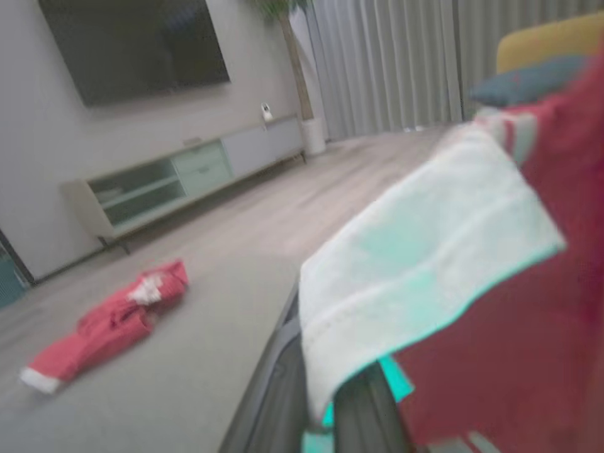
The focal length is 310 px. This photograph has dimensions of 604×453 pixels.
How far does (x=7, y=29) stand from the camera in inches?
68.87

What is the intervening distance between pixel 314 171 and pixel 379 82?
5.203 ft

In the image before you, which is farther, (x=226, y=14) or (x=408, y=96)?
(x=408, y=96)

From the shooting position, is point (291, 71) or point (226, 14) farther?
point (291, 71)

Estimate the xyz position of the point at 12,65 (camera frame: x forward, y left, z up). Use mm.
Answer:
(1777, 1602, 892)

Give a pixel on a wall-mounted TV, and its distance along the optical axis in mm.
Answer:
(133, 43), 2197 mm

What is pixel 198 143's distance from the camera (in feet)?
7.592

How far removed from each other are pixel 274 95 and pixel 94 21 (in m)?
1.697

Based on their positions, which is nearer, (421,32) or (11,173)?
(11,173)

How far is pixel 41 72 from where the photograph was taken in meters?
1.882

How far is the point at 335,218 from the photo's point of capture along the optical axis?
1616mm

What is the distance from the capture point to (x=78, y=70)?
6.409ft

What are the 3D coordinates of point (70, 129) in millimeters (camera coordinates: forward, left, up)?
(2009, 1438, 599)

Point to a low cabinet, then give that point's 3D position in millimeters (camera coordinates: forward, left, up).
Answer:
(183, 177), at (2238, 826, 341)

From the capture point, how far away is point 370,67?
358.0cm

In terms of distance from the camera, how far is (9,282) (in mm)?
1779

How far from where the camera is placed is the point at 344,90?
3871 millimetres

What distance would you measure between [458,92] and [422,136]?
25.71 inches

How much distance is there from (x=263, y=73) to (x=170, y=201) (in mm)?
1784
